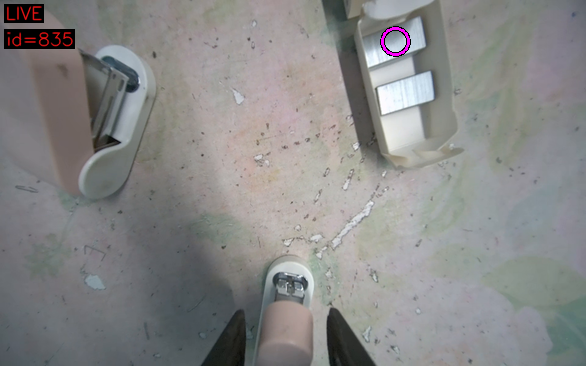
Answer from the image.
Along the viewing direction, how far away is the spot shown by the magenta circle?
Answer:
9.2 cm
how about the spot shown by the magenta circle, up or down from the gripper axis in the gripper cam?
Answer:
up
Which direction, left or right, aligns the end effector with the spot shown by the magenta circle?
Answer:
right
